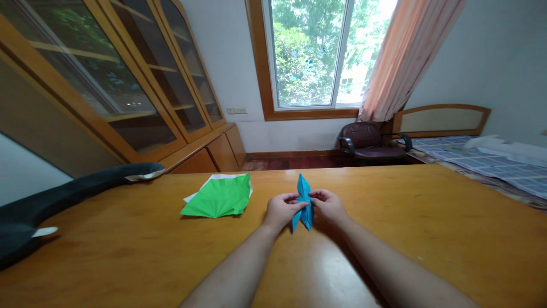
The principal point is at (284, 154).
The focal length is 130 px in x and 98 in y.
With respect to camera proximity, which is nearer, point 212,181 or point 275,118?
point 212,181

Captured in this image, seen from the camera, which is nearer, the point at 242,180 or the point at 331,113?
the point at 242,180

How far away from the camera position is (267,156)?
2020mm

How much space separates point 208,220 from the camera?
39.6cm

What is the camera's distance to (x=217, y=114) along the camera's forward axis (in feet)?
5.341

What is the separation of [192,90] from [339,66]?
1429mm

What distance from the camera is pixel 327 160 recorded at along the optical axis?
1.856 m

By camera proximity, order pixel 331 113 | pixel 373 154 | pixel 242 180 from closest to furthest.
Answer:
pixel 242 180 → pixel 373 154 → pixel 331 113

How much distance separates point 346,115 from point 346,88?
25.794ft

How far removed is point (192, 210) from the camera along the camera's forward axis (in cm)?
40.3

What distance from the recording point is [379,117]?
1581mm

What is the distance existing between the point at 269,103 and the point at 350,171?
4.519 ft

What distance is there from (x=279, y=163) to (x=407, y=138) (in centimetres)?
146.4

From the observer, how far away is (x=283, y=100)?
506.5cm

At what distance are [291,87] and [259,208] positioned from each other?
5.398 m

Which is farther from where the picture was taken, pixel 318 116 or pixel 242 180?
pixel 318 116

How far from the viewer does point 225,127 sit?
1517 mm

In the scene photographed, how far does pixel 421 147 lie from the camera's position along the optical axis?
1.421 meters

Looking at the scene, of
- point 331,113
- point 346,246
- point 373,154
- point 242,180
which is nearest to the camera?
point 346,246

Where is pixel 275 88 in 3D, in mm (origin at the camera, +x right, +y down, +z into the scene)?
(-97, -957, 1468)

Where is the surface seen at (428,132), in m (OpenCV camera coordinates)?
(1.851, -0.357, 1.708)

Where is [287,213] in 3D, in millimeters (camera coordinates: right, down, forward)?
(7, 194, 328)

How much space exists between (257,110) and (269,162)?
3.017 feet
